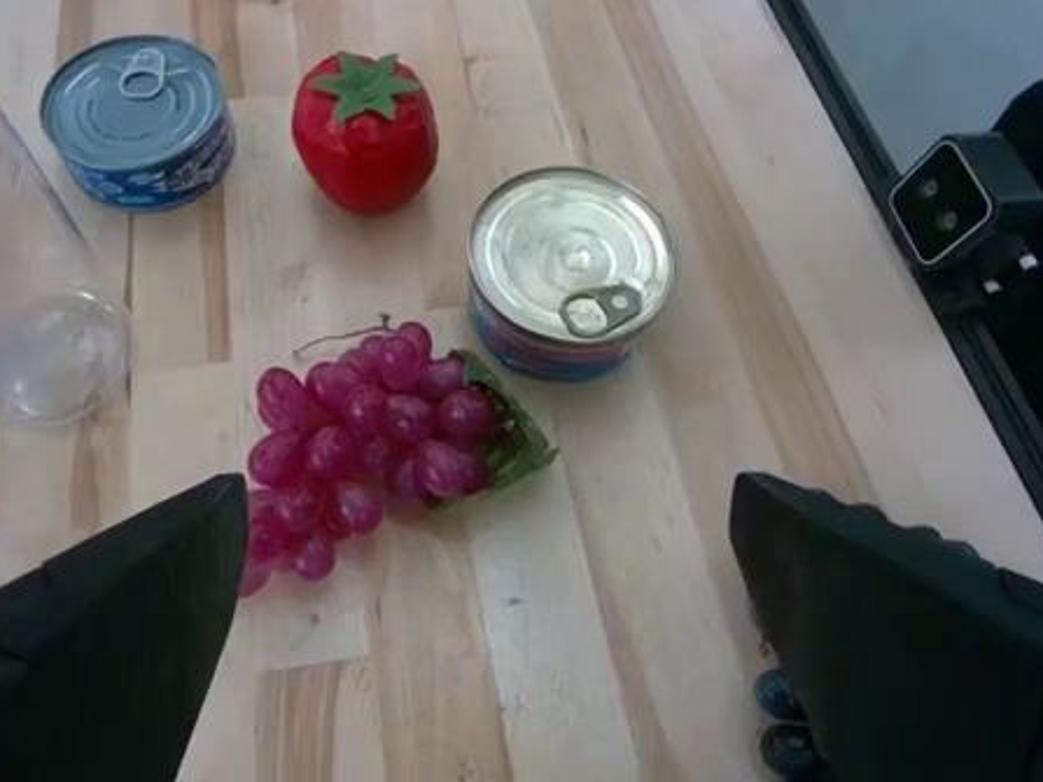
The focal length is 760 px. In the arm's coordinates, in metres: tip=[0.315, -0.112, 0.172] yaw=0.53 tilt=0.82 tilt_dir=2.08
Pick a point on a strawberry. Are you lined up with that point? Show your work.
Strawberry: at (365, 129)
Where the gripper would land, going straight down: (443, 654)
Error right in the picture ≈ -0.034 m
Error up in the picture ≈ 0.199 m
Picture right, in the arm's axes = (cos(yaw), sin(yaw)) = (cos(0.53), sin(0.53)) = (0.863, 0.506)
Picture up, in the arm's axes = (-sin(yaw), cos(yaw)) = (-0.506, 0.863)
Move = error right × picture right + error up × picture up = -0.034 × (0.863, 0.506) + 0.199 × (-0.506, 0.863) = (-0.130, 0.155) m
New position = tip + move = (0.315, -0.112) + (-0.130, 0.155) = (0.185, 0.043) m
Distance to move = √((-0.130)² + 0.155²) = 0.202 m
Lined up (within 0.02 m)? 0.202 ≥ 0.02, so no
